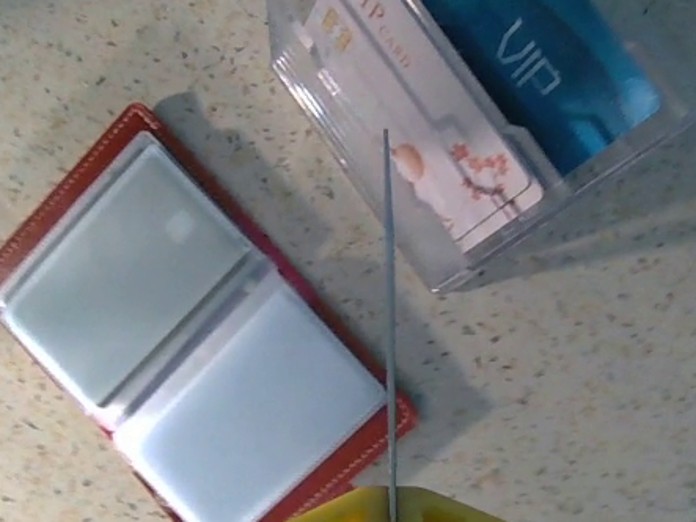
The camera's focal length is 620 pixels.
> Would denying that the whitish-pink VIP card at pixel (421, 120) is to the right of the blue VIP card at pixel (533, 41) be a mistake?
No.
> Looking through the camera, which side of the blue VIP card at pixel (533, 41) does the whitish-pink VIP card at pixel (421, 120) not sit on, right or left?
Right.
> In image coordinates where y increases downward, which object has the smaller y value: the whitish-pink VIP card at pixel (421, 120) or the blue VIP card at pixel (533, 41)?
The blue VIP card.
